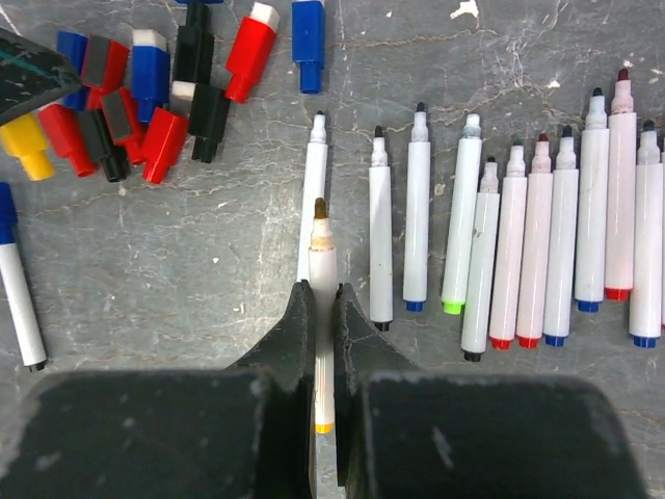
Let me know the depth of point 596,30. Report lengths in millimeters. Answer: 155 millimeters
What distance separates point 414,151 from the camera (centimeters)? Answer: 16.6 centimeters
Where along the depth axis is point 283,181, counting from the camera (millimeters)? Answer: 187 millimeters
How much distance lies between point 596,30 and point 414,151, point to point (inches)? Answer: 3.2 inches
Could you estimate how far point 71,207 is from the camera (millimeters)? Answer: 211 millimeters
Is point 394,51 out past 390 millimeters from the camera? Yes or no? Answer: No
